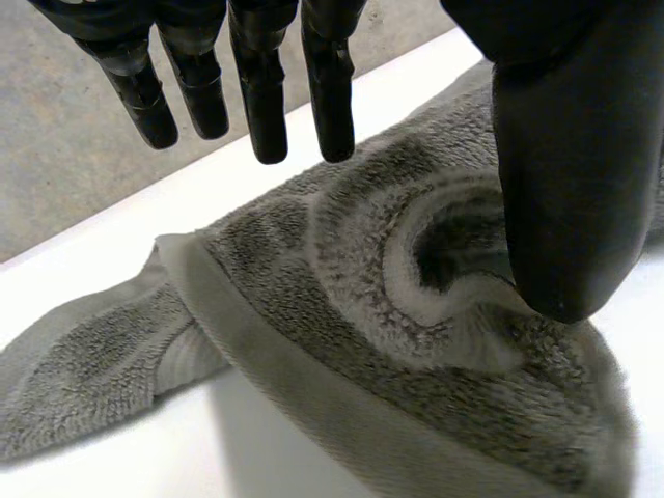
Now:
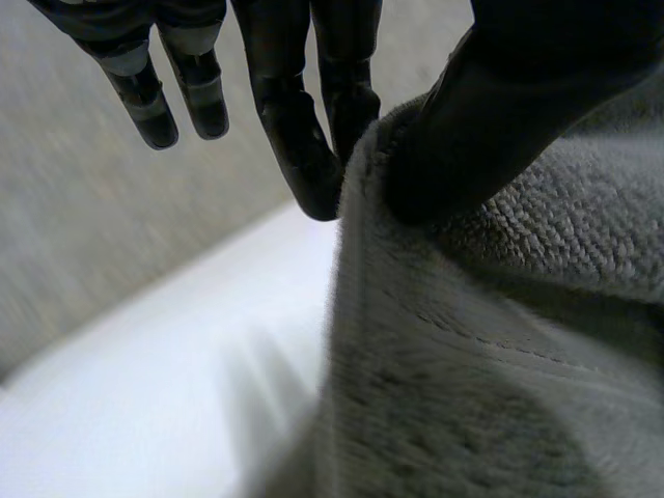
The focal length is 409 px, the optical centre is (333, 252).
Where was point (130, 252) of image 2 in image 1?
[67, 175]
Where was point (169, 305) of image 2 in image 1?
[99, 224]
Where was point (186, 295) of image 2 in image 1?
[116, 215]
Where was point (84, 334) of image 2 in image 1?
[21, 253]
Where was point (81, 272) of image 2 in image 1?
[17, 191]
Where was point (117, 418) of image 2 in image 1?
[21, 306]
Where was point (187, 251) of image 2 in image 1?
[126, 179]
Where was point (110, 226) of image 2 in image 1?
[46, 148]
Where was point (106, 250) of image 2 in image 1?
[42, 171]
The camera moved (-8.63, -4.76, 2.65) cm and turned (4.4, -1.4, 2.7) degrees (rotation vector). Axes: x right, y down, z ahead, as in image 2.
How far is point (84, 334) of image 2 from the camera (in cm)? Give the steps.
Same point in image 1: (21, 253)
Lens distortion: small
Corrected for the turn = (21, 253) rotated by (-4.4, 1.4, -2.7) degrees = (36, 298)
Disparity in x = 36 - 84 = -48 px
Pixels from centre = 36 - 333 = -297 px
Depth = (focal length * move right - pixels from centre * move ahead) / disparity = (409 * (-8.63) - (-297) * 2.65) / (-48) = (-3529.67 - (-787.05)) / (-48) = -2742.62 / (-48) = 57.1 cm
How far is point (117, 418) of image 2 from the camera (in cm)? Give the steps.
Same point in image 1: (21, 306)
Lens distortion: small
Corrected for the turn = (21, 306) rotated by (-4.4, 1.4, -2.7) degrees = (36, 352)
Disparity in x = 36 - 117 = -81 px
Pixels from centre = 36 - 333 = -297 px
Depth = (focal length * move right - pixels from centre * move ahead) / disparity = (409 * (-8.63) - (-297) * 2.65) / (-81) = (-3529.67 - (-787.05)) / (-81) = -2742.62 / (-81) = 33.9 cm
